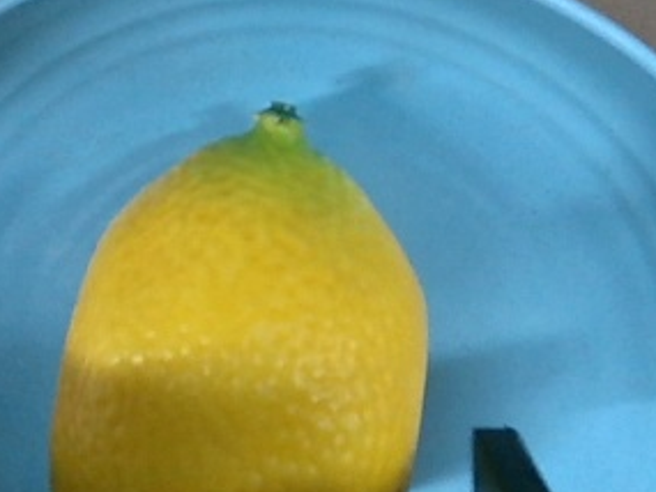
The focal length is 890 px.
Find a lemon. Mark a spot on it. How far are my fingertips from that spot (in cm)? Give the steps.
Where the fingertips would meet: at (227, 447), depth ≈ 16.4 cm
Lemon: at (242, 385), depth ≈ 12.3 cm
Ahead = object depth − fingertip depth = 12.3 − 16.4 = -4.1 cm
Right of the fingertips ≈ 0.5 cm
Down from the fingertips ≈ -2.4 cm
Straight-line distance = √(ahead² + right² + down²) = √((-4.1)² + 0.5² + (-2.4)²) = 4.8 cm
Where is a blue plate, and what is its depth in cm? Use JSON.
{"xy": [606, 247], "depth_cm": 16.5}
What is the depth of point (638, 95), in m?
0.147
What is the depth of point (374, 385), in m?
0.129
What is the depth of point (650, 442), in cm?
17.4
